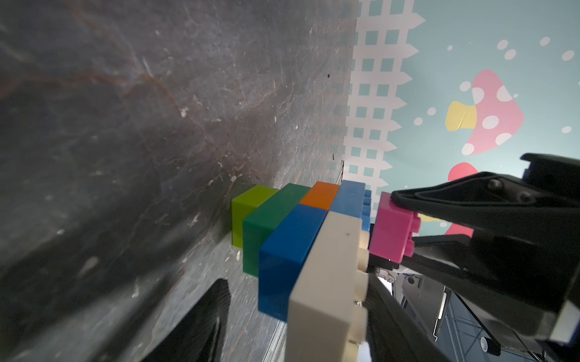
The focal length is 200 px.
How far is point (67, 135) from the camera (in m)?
0.053
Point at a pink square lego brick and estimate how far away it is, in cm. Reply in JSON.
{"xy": [397, 221], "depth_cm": 13.5}
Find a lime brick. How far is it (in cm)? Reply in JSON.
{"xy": [246, 202], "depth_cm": 12.5}
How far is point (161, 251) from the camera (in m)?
0.085
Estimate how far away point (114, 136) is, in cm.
6.3
